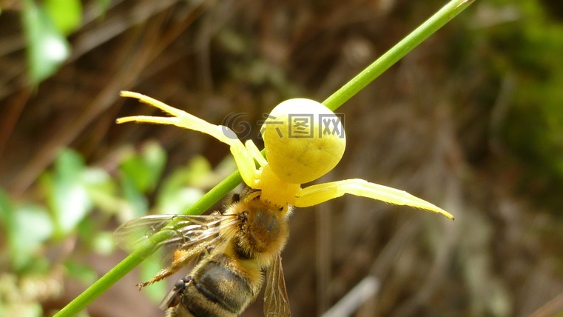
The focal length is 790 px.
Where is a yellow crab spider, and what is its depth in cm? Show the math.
Pixel: (288, 153)
Endpoints: (123, 94), (451, 215)
Apparent span = √((451 - 123)² + (215 - 94)²) = 350 px
Physical span ≈ 2.4 cm
Distance from the camera = focal length × physical span / apparent span = 790 × 2.4 / 350 = 5.4 cm
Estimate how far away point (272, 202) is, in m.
0.065
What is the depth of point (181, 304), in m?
0.064
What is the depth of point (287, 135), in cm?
5.4
